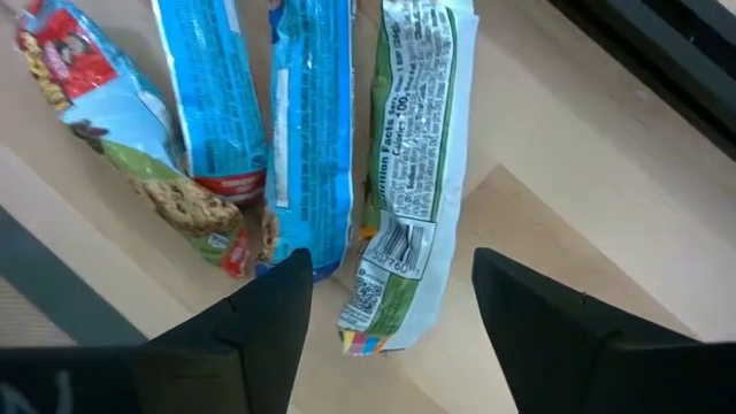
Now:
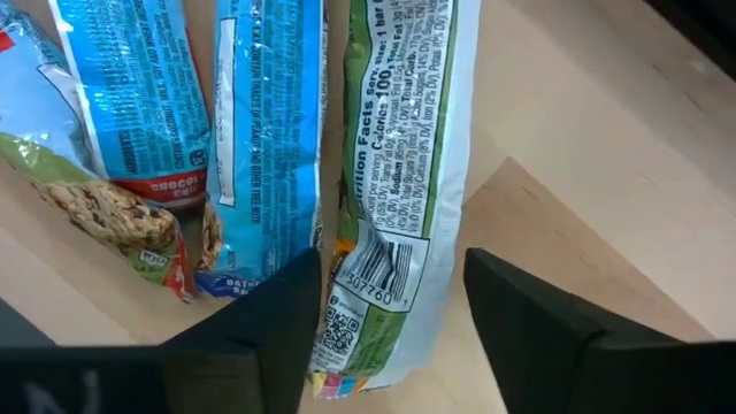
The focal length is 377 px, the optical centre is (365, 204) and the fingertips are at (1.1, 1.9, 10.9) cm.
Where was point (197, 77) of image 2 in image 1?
[257, 100]
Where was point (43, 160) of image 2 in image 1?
[142, 162]
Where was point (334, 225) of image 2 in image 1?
[359, 217]
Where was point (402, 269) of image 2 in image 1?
[415, 245]
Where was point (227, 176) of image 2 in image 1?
[282, 185]
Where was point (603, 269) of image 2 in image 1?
[575, 253]
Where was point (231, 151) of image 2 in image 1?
[286, 165]
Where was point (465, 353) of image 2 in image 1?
[464, 322]
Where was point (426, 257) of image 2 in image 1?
[433, 236]
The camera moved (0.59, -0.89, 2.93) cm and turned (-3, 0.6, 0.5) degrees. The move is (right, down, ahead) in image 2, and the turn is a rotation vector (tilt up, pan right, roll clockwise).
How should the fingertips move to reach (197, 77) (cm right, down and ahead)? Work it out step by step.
In image 1: (257, 100)
Lens distortion: small
Without the rotation = (257, 100) rotated by (3, -0.6, -0.5) degrees = (250, 79)
Shift in x = 250 - 197 = 53 px
Pixels from centre = 250 - 365 = -115 px
Depth = (focal length * move right - pixels from centre * move ahead) / shift = (377 * 0.59 - (-115) * 2.93) / 53 = (222.43 - (-336.95)) / 53 = 559.38 / 53 = 10.6 cm
Right of the camera = (x - centre x) * depth / focal length = (197 - 365) * 10.6 / 377 = -4.7 cm
Down from the camera = (y - centre y) * depth / focal length = (77 - 204) * 10.6 / 377 = -3.6 cm
From the fingertips = (right, down, depth) - fingertips = (-4.7, -3.6, 10.6) - (1.1, 1.9, 10.9) = (-5.8, -5.5, -0.3) cm
Is that point where the fingertips would close? no
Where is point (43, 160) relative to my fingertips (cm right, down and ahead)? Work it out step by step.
In image 1: (142, 162)
Lens distortion: small
Without the rotation = (142, 162) rotated by (3, -0.6, -0.5) degrees = (135, 144)
Shift in x = 135 - 43 = 92 px
Pixels from centre = 135 - 365 = -230 px
Depth = (focal length * move right - pixels from centre * move ahead) / shift = (377 * 0.59 - (-230) * 2.93) / 92 = (222.43 - (-673.9)) / 92 = 896.33 / 92 = 9.7 cm
Right of the camera = (x - centre x) * depth / focal length = (43 - 365) * 9.7 / 377 = -8.3 cm
Down from the camera = (y - centre y) * depth / focal length = (160 - 204) * 9.7 / 377 = -1.1 cm
From the fingertips = (right, down, depth) - fingertips = (-8.3, -1.1, 9.7) - (1.1, 1.9, 10.9) = (-9.4, -3.0, -1.2) cm
Is that point where the fingertips would close? no
